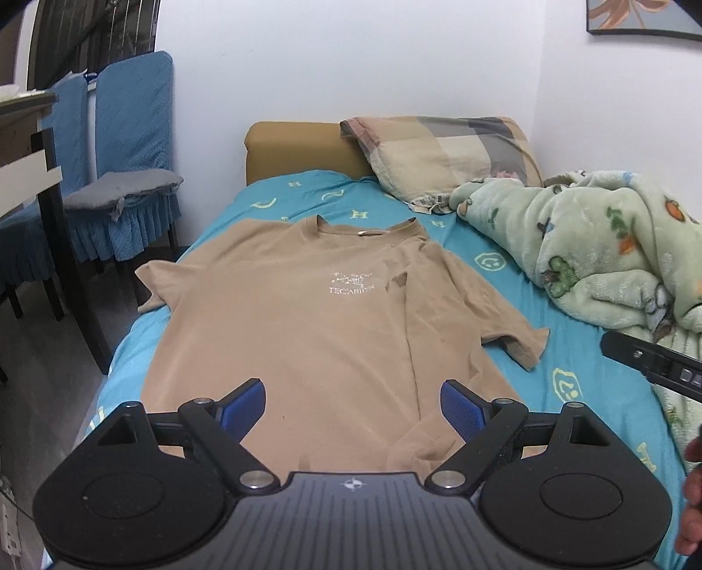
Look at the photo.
**When you look at this photo, can you tell me which of the two, the blue bedsheet at <584, 351> or the plaid pillow at <443, 154>, is positioned farther away from the camera that took it?**
Farther: the plaid pillow

**Work out which of the tan headboard at <299, 149> and the green fleece blanket at <606, 250> is closer to the camera.**
The green fleece blanket sits closer.

**In this picture, how far from the camera is the spot at <163, 152>?**
About 98.3 cm from the camera.

